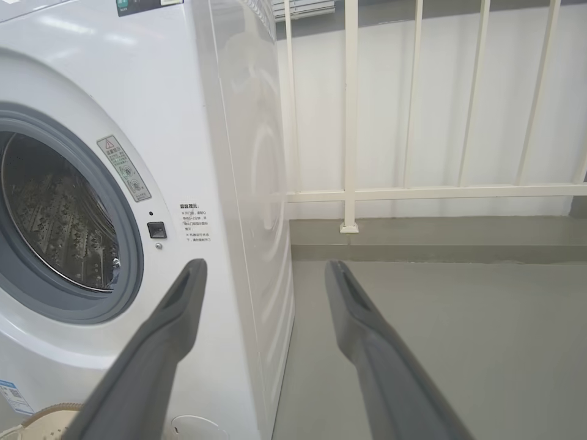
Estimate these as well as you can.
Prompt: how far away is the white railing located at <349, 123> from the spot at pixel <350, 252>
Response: Approx. 0.480 m

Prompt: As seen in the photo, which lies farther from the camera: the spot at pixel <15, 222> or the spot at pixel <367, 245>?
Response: The spot at pixel <367, 245>

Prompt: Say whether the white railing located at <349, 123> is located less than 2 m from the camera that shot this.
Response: Yes

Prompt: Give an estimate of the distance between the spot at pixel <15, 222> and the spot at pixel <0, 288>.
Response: Approx. 0.122 m

